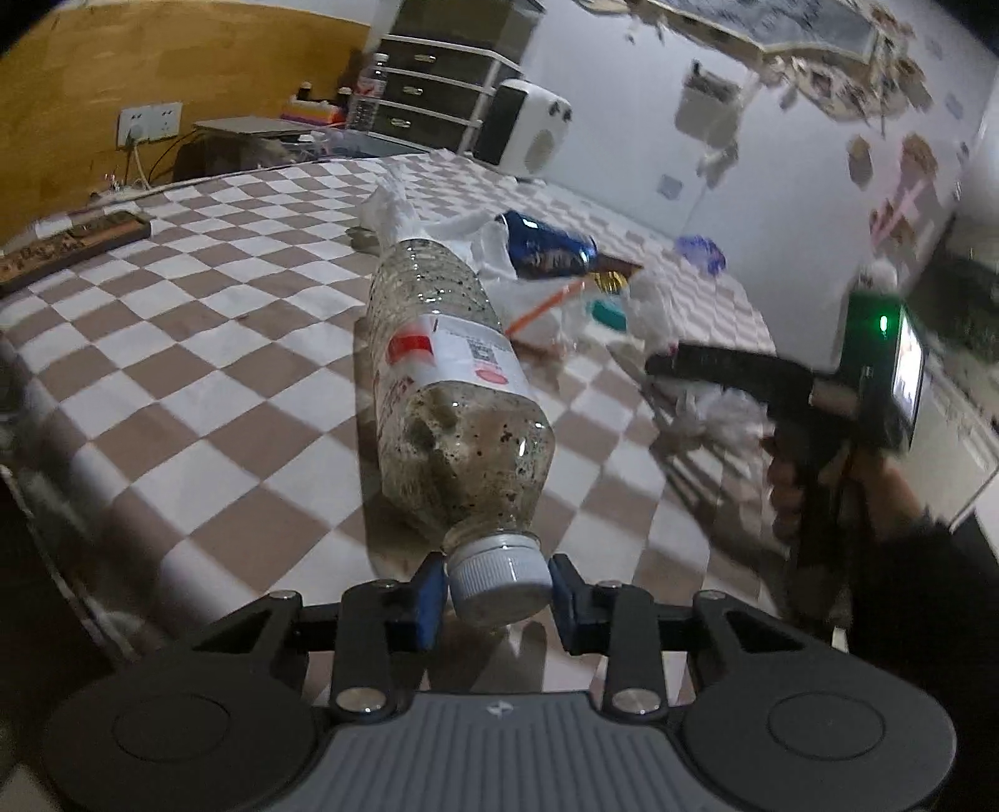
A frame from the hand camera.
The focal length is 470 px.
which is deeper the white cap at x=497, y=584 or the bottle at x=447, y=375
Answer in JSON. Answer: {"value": "bottle"}
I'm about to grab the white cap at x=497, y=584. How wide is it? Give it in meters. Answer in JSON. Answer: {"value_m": 0.026}
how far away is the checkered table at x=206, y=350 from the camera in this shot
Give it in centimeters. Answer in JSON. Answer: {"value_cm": 22.2}
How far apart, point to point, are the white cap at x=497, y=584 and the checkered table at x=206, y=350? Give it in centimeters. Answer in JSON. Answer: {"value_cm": 21.8}
